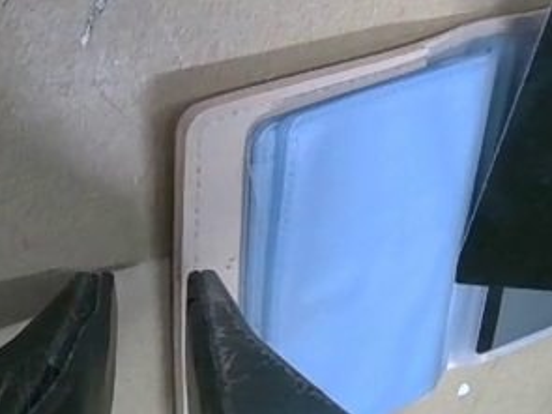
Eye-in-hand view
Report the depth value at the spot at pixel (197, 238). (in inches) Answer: 6.2 in.
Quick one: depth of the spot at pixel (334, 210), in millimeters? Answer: It's about 171 mm away.
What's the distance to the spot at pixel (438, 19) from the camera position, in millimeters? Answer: It's 174 mm away.
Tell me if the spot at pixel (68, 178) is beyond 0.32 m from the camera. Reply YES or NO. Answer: NO
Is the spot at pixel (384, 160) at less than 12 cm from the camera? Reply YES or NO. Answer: NO
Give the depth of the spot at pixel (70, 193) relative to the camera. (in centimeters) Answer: 14.0 cm or so.
